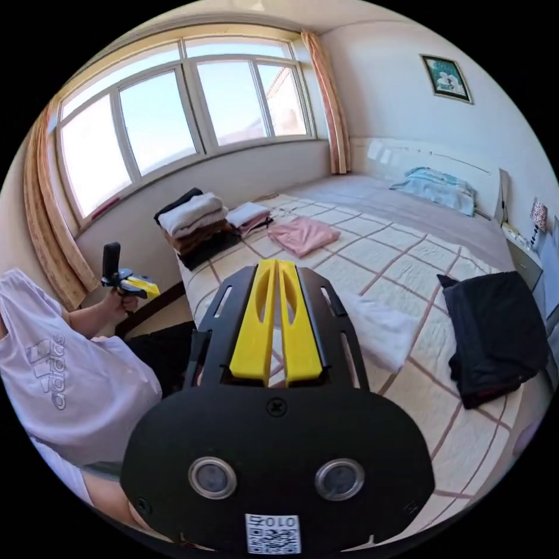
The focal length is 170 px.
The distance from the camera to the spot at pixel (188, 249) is 0.673m.
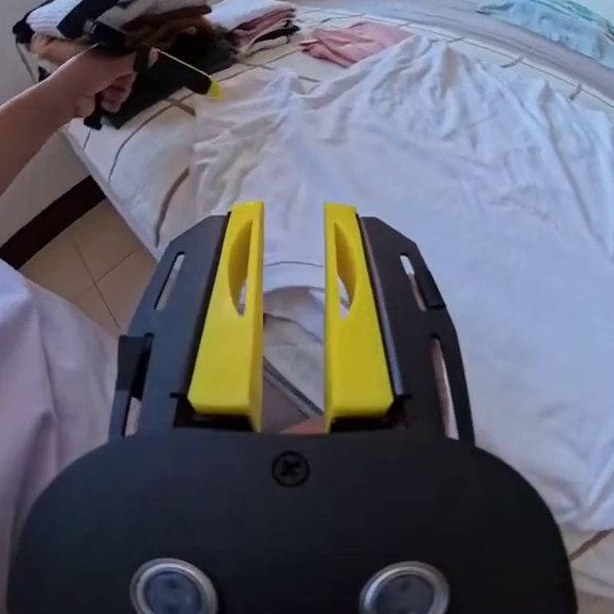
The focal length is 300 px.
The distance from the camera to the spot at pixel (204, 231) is 0.097m.
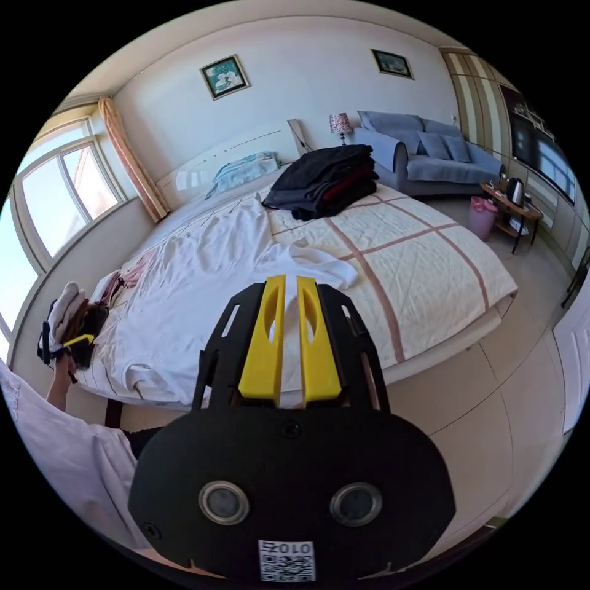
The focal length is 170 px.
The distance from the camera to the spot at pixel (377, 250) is 0.274m.
